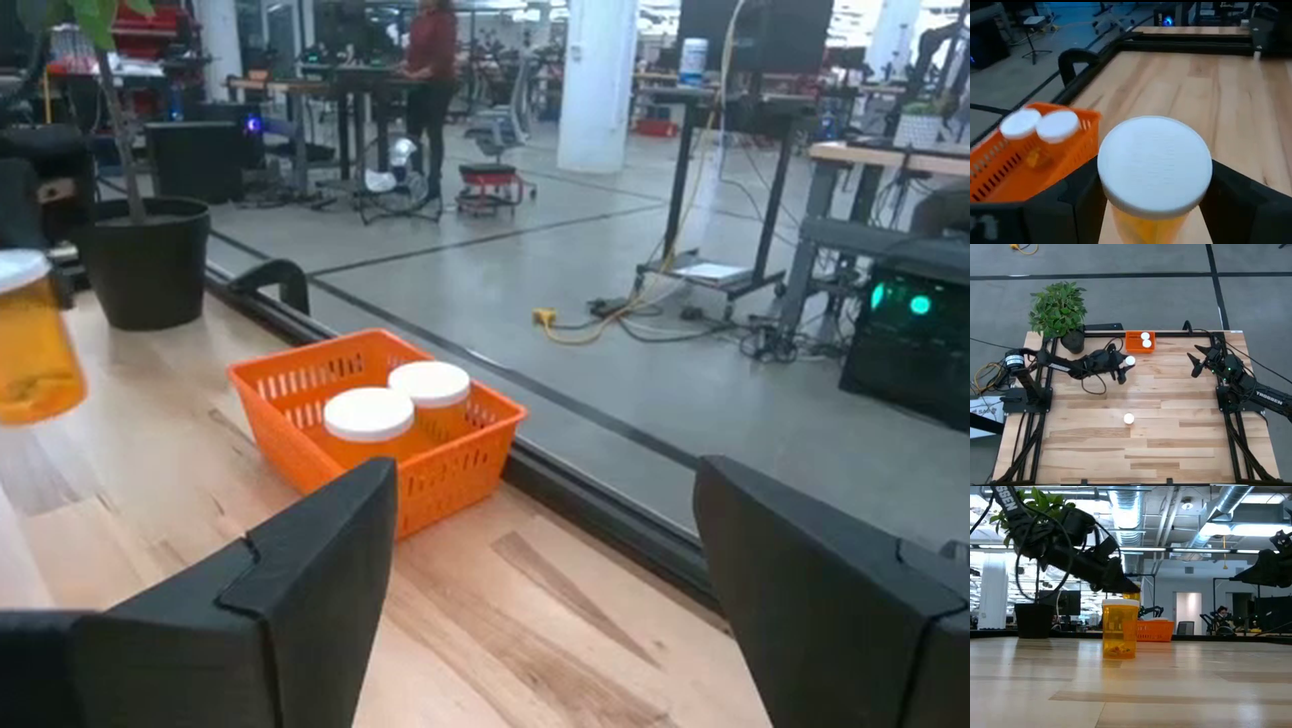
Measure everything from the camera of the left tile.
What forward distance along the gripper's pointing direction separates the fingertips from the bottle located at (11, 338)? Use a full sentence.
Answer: To be level with the bottle located at (11, 338), the gripper must still advance 163 mm.
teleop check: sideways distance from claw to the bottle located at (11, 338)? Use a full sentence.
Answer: The lateral offset of the bottle located at (11, 338) from the gripper fingertips is 210 mm to the left.
